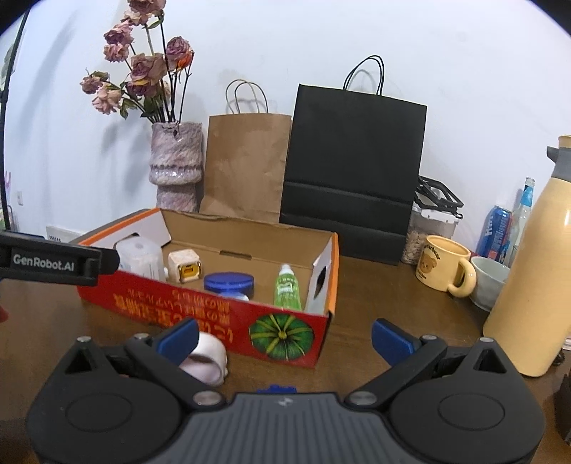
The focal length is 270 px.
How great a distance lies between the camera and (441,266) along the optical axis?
0.417m

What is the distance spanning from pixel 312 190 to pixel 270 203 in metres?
0.108

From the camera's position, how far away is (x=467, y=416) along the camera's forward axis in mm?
41

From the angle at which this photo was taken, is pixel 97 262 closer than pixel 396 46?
Yes

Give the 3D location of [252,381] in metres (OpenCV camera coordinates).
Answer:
(-0.032, 0.115, 0.229)

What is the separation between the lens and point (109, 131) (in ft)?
2.172

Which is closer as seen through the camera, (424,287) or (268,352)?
(268,352)

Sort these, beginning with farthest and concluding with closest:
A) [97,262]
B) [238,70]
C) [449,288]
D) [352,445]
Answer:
[238,70] > [449,288] > [97,262] > [352,445]

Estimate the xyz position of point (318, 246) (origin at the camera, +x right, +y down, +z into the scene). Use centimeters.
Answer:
(5.1, -2.0, 43.7)

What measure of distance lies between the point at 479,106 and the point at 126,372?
757 millimetres

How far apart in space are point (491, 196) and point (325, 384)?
62.8 cm

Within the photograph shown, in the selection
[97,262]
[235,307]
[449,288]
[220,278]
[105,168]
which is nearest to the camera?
[97,262]

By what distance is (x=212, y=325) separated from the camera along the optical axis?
0.246 m

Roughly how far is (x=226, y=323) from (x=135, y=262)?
0.119 metres

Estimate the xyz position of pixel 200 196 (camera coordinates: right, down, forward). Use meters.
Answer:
(-0.230, -0.163, 0.668)

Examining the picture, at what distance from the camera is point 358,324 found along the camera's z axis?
328 mm

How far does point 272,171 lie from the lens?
55.0 cm

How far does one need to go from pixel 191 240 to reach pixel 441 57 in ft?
2.329

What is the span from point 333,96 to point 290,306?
1.303 ft

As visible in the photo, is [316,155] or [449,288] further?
[316,155]

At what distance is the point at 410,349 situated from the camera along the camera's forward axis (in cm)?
9.3

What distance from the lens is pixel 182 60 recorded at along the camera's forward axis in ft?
1.117

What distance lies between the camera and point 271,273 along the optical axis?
42.7 cm
